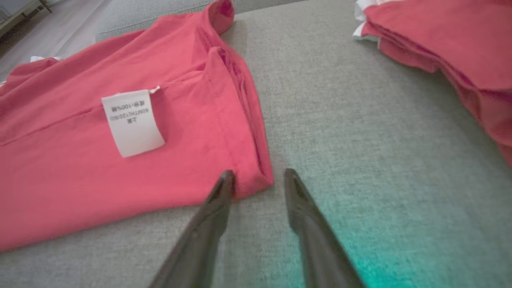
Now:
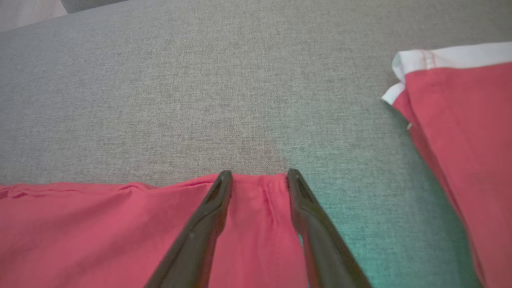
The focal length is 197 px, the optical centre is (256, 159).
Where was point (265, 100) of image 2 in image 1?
[261, 51]
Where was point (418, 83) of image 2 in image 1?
[373, 10]
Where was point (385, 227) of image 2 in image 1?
[379, 108]
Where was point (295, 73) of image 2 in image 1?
[283, 36]
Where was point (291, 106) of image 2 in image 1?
[283, 51]
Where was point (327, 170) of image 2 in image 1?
[319, 80]
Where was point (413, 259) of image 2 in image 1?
[414, 128]
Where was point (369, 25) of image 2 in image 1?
[335, 10]
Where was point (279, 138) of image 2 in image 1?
[275, 68]
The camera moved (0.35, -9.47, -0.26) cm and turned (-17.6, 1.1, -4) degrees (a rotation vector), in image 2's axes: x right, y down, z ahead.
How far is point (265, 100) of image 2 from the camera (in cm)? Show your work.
Same point in image 1: (261, 51)
Lens distortion: small
Without the rotation = (261, 51) rotated by (17.6, -1.1, 4) degrees = (270, -46)
Shift in y = -46 - 100 = -146 px
Pixels from centre = -46 - 159 = -205 px
Depth = (focal length · move down - pixels from centre · move ahead) / shift = (197 · (-9.47) - (-205) · (-0.26)) / (-146) = (-1865.59 - 53.3) / (-146) = -1918.89 / (-146) = 13.1 cm
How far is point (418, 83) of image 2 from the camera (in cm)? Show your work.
Same point in image 1: (373, 10)
Lens distortion: too large to triangulate
Depth by eye ≈ 10.1 cm
